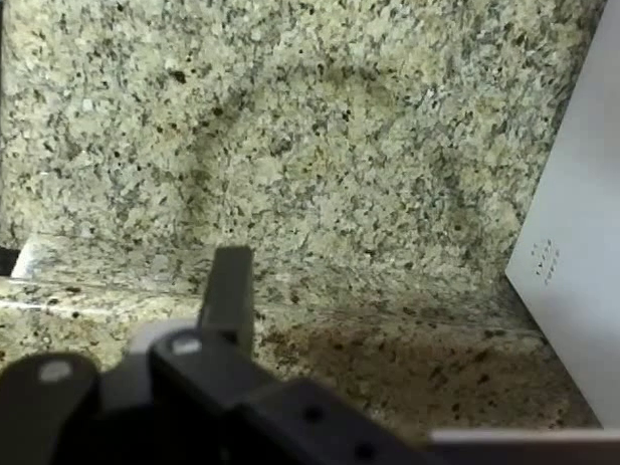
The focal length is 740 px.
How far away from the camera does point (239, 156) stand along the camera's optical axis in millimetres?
622

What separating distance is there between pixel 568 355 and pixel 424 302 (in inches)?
5.02

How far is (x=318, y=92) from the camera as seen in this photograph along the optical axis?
604 millimetres

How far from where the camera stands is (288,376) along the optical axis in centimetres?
59.2

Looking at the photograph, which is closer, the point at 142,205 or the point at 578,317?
the point at 578,317

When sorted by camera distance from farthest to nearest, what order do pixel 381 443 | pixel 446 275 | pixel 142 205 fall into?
pixel 446 275, pixel 142 205, pixel 381 443

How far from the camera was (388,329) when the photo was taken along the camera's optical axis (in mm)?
591

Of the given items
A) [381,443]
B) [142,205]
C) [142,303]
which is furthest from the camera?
[142,205]

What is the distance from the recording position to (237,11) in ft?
1.858

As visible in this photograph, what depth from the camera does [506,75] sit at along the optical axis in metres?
0.616

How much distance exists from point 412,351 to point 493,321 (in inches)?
3.56

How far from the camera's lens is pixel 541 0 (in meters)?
0.589

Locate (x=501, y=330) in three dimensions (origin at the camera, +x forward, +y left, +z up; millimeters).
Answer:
(624, -162, -83)

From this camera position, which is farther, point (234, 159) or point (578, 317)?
point (234, 159)

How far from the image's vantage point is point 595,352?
21.55 inches

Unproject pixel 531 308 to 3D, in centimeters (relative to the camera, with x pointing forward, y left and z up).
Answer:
(64.9, -19.5, -6.7)

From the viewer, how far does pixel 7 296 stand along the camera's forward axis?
1.751 feet

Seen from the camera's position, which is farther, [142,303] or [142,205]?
[142,205]

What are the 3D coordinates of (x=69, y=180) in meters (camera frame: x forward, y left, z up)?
(0.614, 0.200, 0.044)

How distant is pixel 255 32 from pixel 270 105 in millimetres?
62

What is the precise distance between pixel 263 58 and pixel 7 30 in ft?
0.639

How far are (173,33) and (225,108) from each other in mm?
73

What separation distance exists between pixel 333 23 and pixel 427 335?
0.262 m
